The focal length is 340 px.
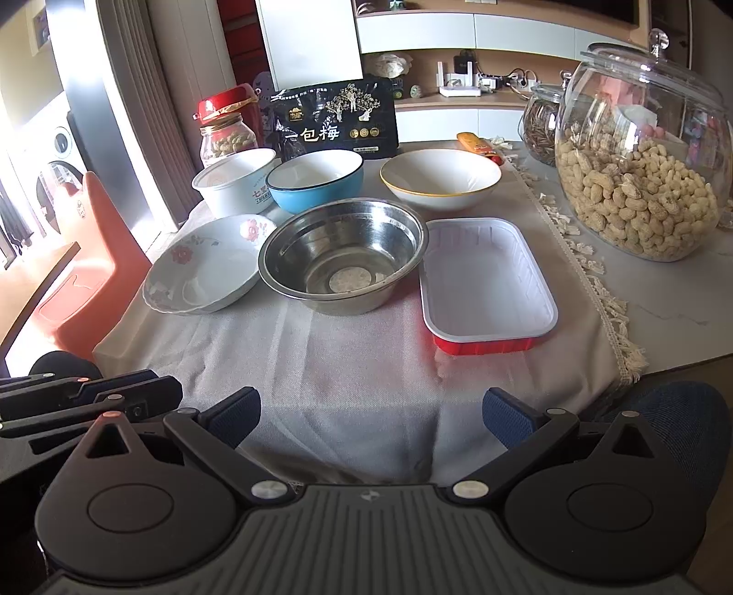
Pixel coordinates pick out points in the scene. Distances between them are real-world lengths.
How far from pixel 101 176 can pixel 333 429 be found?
6.046 ft

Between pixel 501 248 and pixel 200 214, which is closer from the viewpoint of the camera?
pixel 501 248

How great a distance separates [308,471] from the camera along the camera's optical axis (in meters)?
0.295

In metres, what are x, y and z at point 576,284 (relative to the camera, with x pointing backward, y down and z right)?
(-0.323, -0.025, 0.223)

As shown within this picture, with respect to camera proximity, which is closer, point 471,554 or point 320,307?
point 471,554

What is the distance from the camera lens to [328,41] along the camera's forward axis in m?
1.264

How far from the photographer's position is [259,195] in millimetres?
496

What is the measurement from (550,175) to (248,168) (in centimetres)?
54.2

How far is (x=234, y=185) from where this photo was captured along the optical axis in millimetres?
455

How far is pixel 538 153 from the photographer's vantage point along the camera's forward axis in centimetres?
53.7

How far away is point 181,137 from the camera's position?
1413 mm

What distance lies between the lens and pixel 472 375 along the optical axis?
27.1 centimetres

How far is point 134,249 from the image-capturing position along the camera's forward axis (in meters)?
0.728

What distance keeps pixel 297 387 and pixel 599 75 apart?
496 millimetres

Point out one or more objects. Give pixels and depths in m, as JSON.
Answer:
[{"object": "steel bowl", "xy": [344, 254], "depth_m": 0.407}, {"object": "nut jar", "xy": [227, 137], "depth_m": 0.563}, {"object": "smaller jar", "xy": [541, 121], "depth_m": 0.504}, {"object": "black snack bag", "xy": [335, 121], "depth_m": 0.581}, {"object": "white tub", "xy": [236, 186], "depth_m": 0.457}, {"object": "floral plate", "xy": [206, 266], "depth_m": 0.427}]

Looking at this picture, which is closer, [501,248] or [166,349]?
[166,349]

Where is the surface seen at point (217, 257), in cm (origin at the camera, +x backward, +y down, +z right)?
(-43.6, -6.9, -21.1)

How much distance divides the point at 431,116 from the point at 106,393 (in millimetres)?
1845
